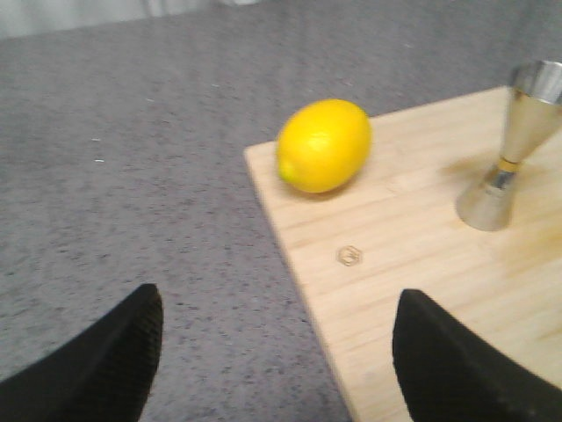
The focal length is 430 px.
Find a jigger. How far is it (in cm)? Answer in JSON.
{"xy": [513, 149], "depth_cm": 27.5}
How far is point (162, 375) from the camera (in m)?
0.264
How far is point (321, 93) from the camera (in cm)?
46.5
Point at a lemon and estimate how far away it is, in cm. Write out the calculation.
Pixel: (324, 145)
Edges: (276, 146), (371, 146)
Size in pixels = 371 − 276 = 95 px
True size ≈ 7.1 cm
Depth = focal length × true size / size in pixels = 430 × 7.1 / 95 = 32.1 cm
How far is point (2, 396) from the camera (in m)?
0.066
